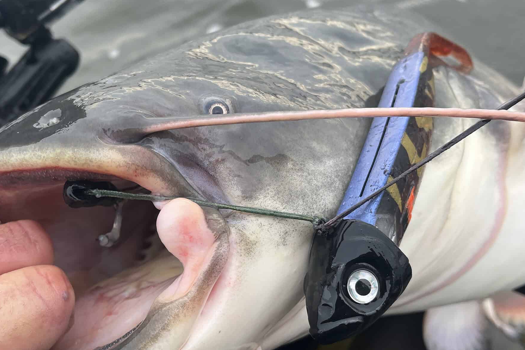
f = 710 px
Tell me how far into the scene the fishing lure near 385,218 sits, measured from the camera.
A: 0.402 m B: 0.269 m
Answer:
A
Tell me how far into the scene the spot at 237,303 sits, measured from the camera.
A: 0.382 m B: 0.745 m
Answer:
A
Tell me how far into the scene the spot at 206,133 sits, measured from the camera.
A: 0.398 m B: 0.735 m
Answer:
A
